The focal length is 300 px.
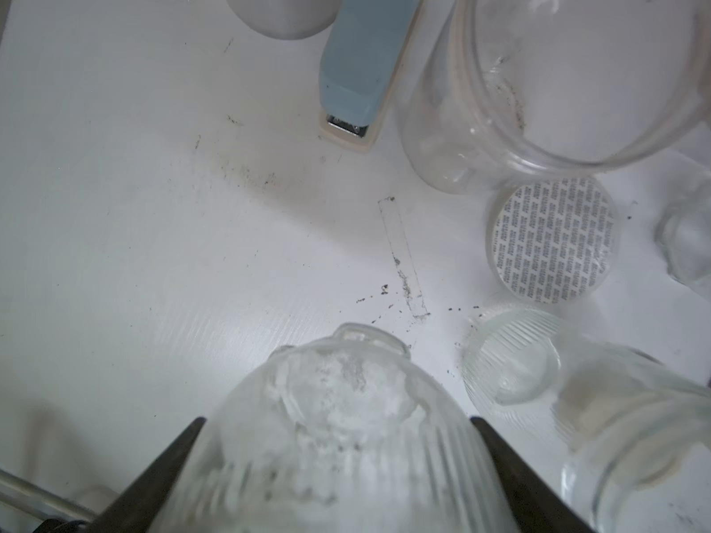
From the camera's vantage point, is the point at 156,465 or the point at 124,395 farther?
the point at 124,395

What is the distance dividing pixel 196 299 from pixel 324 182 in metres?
0.12

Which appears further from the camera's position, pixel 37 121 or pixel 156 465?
pixel 37 121

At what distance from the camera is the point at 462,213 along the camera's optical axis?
0.21 m

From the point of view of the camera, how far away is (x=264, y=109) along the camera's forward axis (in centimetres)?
20.2

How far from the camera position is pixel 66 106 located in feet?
0.65

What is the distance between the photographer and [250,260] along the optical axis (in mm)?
214

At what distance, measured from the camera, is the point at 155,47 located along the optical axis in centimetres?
19.5

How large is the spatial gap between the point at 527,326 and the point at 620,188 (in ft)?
0.35

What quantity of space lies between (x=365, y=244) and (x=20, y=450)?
12.65 inches

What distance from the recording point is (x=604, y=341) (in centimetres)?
22.6

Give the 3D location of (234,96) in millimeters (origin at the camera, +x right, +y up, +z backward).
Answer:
(-84, 110, -200)

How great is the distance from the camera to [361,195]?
0.21 metres

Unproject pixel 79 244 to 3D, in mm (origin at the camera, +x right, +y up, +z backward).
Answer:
(-205, 16, -209)

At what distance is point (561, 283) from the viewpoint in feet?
0.70

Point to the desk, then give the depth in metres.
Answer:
(97, 231), 0.209 metres

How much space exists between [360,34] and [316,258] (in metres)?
0.13

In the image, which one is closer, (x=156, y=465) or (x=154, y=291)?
(x=156, y=465)
